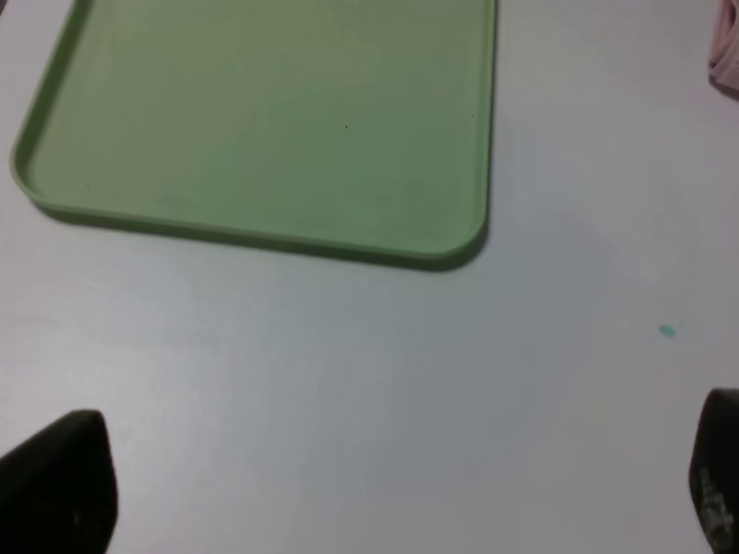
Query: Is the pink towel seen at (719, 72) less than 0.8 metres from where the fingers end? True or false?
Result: true
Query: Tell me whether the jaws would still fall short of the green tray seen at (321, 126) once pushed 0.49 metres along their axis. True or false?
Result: false
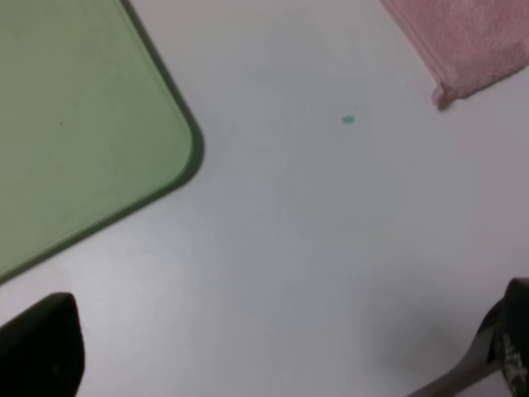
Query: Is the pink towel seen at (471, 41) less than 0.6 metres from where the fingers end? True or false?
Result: true
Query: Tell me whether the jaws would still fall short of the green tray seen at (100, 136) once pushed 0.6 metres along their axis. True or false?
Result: false
